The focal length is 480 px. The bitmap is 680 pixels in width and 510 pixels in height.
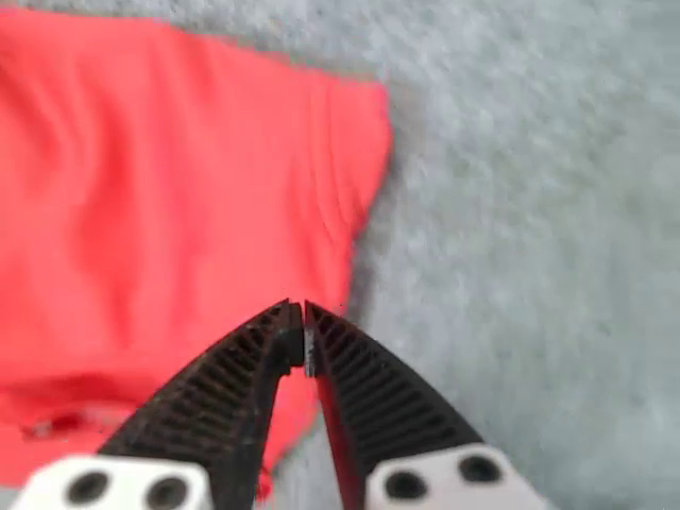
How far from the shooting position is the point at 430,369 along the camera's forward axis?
0.222m

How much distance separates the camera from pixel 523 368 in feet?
0.740

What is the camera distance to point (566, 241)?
0.211 meters

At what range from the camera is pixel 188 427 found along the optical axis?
88 millimetres

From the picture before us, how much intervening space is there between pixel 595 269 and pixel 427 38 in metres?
0.124

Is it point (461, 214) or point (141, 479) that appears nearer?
point (141, 479)

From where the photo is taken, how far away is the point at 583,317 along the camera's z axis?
22.1 centimetres

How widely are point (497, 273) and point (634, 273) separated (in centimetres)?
6.4

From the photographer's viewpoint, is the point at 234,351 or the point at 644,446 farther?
the point at 644,446

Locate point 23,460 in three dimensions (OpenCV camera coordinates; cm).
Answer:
(-14.2, 9.7, 22.1)

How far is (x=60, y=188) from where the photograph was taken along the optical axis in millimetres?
190

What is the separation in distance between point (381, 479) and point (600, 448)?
8.49 inches

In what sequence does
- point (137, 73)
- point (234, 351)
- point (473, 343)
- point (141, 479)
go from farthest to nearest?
point (473, 343) → point (137, 73) → point (234, 351) → point (141, 479)

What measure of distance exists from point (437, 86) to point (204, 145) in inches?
3.70

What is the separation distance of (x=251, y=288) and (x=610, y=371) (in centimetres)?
17.3

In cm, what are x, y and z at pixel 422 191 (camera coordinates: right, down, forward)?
(3.7, -2.4, 20.0)

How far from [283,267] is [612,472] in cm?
19.7

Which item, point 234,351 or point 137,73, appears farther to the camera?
point 137,73

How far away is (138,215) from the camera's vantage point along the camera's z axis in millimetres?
195

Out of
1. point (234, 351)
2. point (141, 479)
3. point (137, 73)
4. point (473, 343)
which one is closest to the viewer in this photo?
point (141, 479)

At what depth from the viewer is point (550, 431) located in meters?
0.234

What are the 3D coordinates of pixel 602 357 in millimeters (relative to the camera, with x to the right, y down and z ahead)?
(126, 51, 227)

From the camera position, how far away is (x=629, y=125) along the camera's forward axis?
202 millimetres
